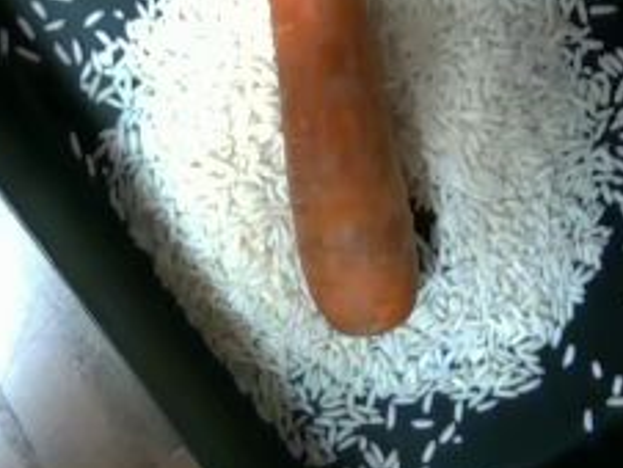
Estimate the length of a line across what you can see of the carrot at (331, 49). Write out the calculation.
Real span ≈ 2.4 cm
Edges: (276, 58), (377, 43)
Apparent span = √((377 − 276)² + (58 − 43)²) = 102 px
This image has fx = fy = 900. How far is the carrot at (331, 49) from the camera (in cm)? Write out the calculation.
Distance = focal length × real span ÷ apparent span = 900 × 2.4 ÷ 102 = 21.2 cm
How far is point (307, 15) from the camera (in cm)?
20.7
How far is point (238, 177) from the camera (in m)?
0.235
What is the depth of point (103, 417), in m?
0.257
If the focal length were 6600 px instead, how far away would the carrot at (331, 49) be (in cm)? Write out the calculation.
Distance = focal length × real span ÷ apparent span = 6600 × 2.4 ÷ 102 = 155.3 cm
